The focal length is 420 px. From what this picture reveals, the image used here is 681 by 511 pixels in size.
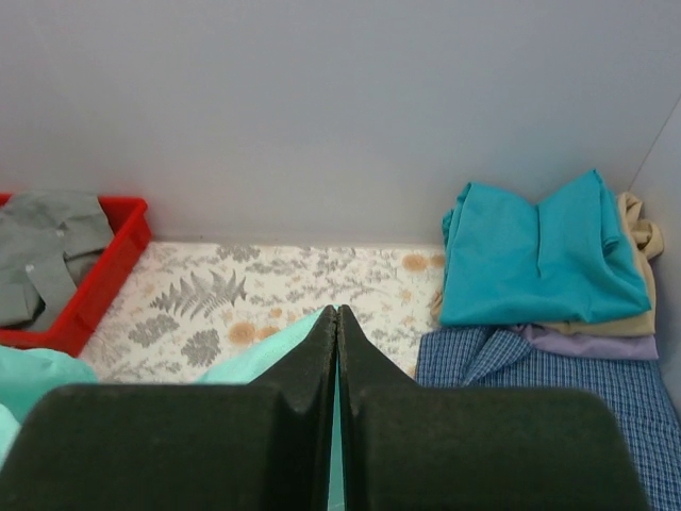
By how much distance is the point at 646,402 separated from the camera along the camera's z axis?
0.473 meters

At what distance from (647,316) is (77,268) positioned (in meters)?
0.780

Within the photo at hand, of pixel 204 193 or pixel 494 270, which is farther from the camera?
pixel 204 193

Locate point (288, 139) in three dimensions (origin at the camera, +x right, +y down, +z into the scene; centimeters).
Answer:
(-7.5, -17.4, 60.6)

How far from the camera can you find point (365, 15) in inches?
18.65

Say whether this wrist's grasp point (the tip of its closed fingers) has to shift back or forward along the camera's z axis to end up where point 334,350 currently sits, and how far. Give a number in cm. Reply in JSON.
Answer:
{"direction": "back", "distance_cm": 4.6}

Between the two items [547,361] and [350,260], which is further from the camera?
[350,260]

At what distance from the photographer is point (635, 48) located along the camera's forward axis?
46.3cm

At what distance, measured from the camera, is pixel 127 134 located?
0.635 meters

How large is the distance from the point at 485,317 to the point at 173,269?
504 mm

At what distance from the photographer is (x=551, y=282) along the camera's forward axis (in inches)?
20.13

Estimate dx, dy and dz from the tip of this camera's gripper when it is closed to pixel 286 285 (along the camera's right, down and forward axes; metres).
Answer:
(-0.085, 0.022, 0.518)

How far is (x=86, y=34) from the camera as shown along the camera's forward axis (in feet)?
1.741

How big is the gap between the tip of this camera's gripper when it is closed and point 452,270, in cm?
44.8

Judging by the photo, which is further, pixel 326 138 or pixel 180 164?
pixel 180 164

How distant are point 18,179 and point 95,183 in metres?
0.149

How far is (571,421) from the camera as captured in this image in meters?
0.032

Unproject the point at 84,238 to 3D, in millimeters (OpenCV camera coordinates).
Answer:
(-428, -35, 692)

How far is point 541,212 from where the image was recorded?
58.8 cm

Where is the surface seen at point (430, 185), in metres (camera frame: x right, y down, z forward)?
(0.135, -0.113, 0.632)

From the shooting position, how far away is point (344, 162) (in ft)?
2.037

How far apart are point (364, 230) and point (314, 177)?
0.130 meters

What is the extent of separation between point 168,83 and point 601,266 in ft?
1.946

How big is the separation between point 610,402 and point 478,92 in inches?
15.82

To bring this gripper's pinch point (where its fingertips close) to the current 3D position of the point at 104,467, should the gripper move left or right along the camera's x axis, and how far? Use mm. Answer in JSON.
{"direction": "left", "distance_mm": 16}
